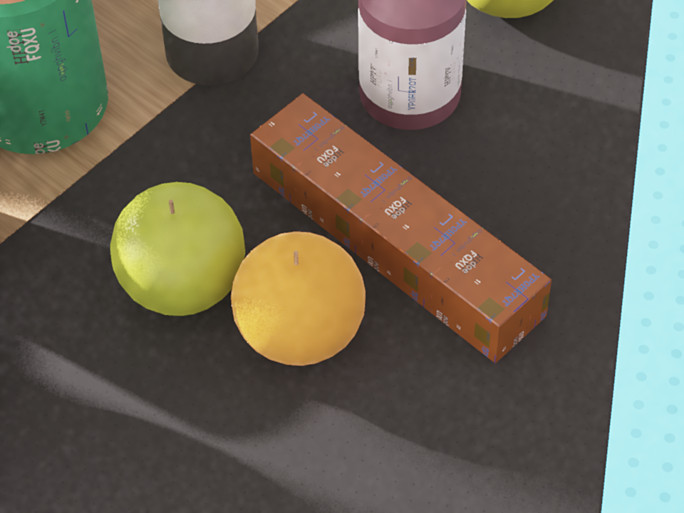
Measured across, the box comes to 2.3 in.
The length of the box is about 7.9 in.
